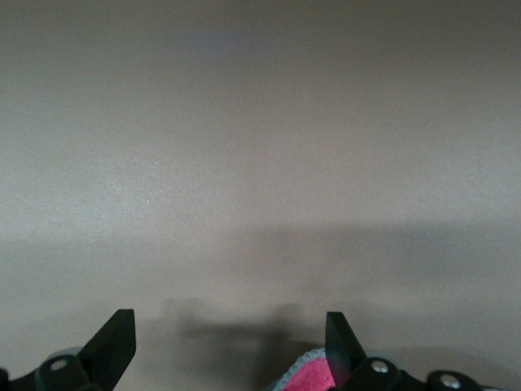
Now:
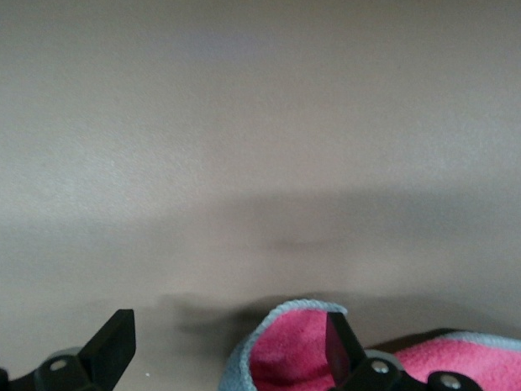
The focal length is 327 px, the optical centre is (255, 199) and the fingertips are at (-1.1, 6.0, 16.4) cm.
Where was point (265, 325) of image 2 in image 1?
[292, 372]
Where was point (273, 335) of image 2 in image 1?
[299, 382]
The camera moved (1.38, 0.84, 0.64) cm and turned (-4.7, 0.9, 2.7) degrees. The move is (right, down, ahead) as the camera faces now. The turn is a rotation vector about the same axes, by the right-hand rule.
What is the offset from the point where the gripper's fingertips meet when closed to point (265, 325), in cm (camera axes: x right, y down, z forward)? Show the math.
Same point in image 1: (292, 372)
Lens distortion: small
Corrected for the turn = (292, 372) rotated by (4.7, -0.9, -2.7) degrees = (293, 337)
Shift in x = 293 - 265 = 28 px
Pixels from centre = 293 - 255 = 38 px
Depth = (focal length * move right - pixels from centre * move ahead) / shift = (327 * 1.38 - 38 * 0.64) / 28 = (451.26 - 24.32) / 28 = 426.94 / 28 = 15.2 cm
Right of the camera = (x - centre x) * depth / focal length = (265 - 255) * 15.2 / 327 = 0.5 cm
Down from the camera = (y - centre y) * depth / focal length = (325 - 199) * 15.2 / 327 = 5.9 cm
Offset = (right, down, depth) - fingertips = (0.5, 5.9, 15.2) - (-1.1, 6.0, 16.4) = (1.6, -0.1, -1.2) cm
Would the fingertips close on that exact spot? yes
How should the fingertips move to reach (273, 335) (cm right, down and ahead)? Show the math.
Same point in image 1: (299, 382)
Lens distortion: small
Corrected for the turn = (299, 382) rotated by (4.7, -0.9, -2.7) degrees = (300, 346)
Shift in x = 300 - 273 = 27 px
Pixels from centre = 300 - 255 = 45 px
Depth = (focal length * move right - pixels from centre * move ahead) / shift = (327 * 1.38 - 45 * 0.64) / 27 = (451.26 - 28.8) / 27 = 422.46 / 27 = 15.6 cm
Right of the camera = (x - centre x) * depth / focal length = (273 - 255) * 15.6 / 327 = 0.9 cm
Down from the camera = (y - centre y) * depth / focal length = (335 - 199) * 15.6 / 327 = 6.5 cm
Offset = (right, down, depth) - fingertips = (0.9, 6.5, 15.6) - (-1.1, 6.0, 16.4) = (2.0, 0.5, -0.8) cm
Would the fingertips close on that exact spot? yes
